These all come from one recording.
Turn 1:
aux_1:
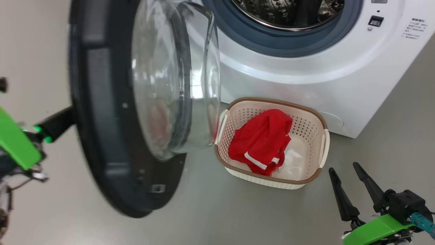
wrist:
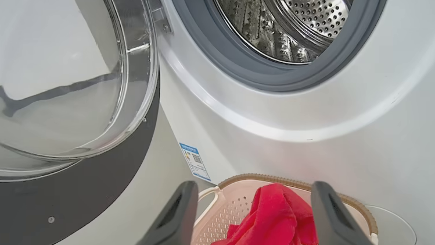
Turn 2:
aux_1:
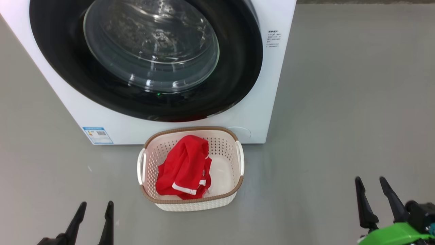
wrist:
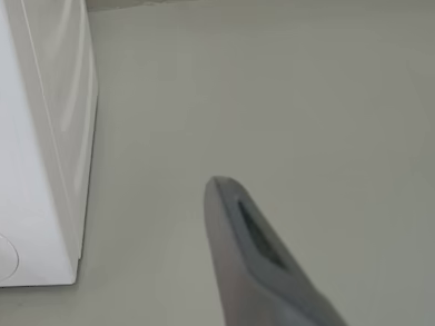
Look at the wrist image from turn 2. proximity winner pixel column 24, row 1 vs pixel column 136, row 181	Pixel column 24, row 1.
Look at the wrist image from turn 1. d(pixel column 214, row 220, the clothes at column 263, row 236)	15.7 cm.
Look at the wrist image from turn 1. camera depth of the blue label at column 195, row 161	75.1 cm.
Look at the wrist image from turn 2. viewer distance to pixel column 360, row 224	73.9 cm.
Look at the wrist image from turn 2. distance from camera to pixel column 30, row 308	62.5 cm.
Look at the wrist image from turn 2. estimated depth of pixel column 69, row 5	70.3 cm.
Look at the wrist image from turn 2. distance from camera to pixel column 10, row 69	43.8 cm.
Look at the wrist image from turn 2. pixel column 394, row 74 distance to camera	100.3 cm.
